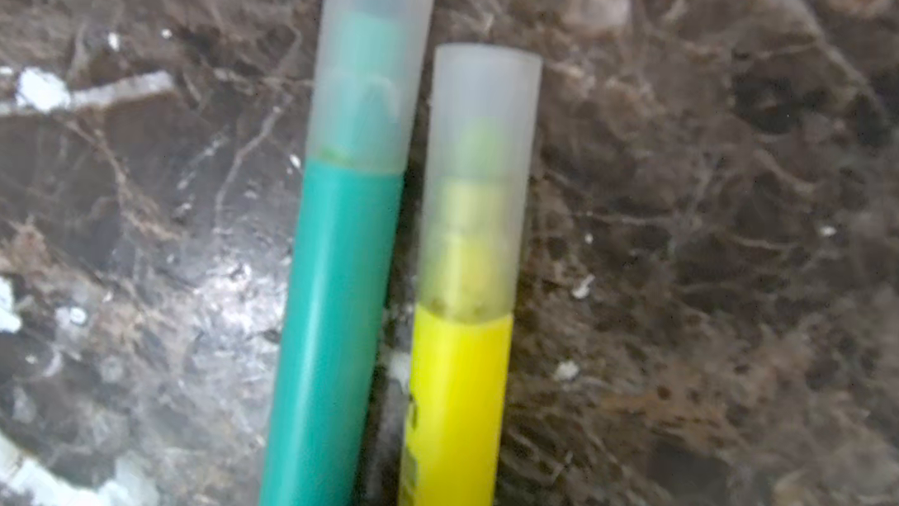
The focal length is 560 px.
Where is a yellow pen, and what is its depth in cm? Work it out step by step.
Location: (447, 444)
Opposite edges: (411, 375), (505, 385)
Size in pixels = √((505 - 411)² + (385 - 375)²) = 95 px
Real size ≈ 1.4 cm
Depth = focal length · real size / size in pixels = 560 · 1.4 / 95 = 8.3 cm
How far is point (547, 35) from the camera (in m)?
0.084
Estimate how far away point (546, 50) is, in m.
0.085
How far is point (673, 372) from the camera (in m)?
0.090
